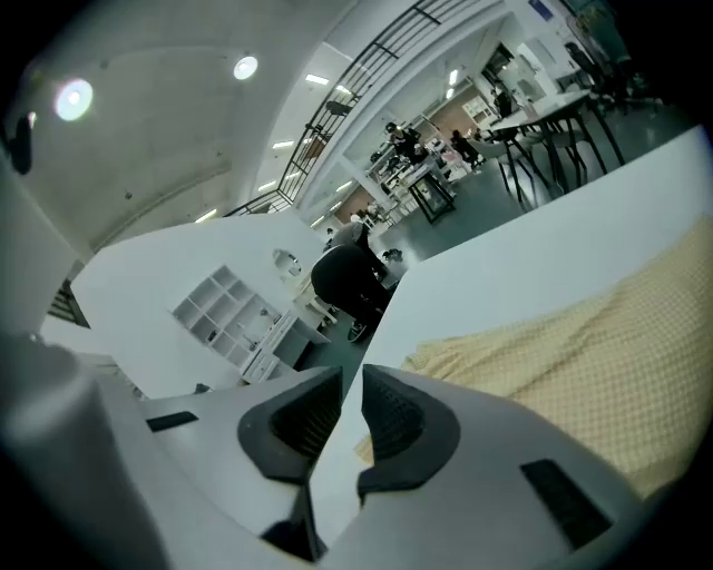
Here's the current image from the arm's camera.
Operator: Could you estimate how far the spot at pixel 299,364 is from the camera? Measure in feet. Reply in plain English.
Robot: From where the picture was taken, the spot at pixel 299,364 is about 8.4 feet away.
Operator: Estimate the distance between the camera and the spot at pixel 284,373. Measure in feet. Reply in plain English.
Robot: From the viewpoint of this photo, the spot at pixel 284,373 is 6.0 feet away.
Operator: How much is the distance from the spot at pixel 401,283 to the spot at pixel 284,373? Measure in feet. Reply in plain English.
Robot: The distance of the spot at pixel 401,283 from the spot at pixel 284,373 is about 6.6 feet.
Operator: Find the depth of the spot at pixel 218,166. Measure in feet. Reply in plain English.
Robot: The distance between the lens and the spot at pixel 218,166 is 14.3 feet.
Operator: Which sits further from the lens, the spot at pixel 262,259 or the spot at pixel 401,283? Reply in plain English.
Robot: Ranking the spot at pixel 401,283 and the spot at pixel 262,259 by depth, the farther comes out as the spot at pixel 262,259.
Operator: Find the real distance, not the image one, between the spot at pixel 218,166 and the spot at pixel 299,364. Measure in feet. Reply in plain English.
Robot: The spot at pixel 218,166 and the spot at pixel 299,364 are 22.9 feet apart.
